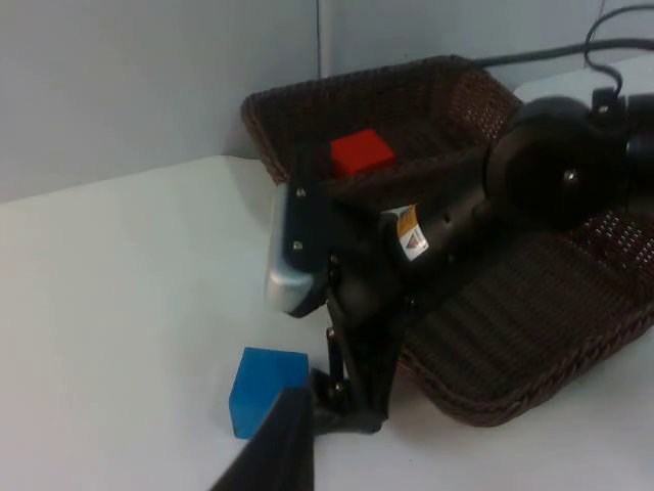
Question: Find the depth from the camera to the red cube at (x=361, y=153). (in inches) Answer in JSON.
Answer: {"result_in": 24.8}

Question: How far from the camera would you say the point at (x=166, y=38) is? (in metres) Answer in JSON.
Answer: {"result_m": 0.624}

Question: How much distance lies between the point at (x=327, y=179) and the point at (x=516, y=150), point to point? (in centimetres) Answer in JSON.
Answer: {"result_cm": 38.8}

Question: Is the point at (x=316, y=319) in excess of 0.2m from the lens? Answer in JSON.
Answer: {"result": true}

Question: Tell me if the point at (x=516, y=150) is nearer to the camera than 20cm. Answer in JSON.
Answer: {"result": false}

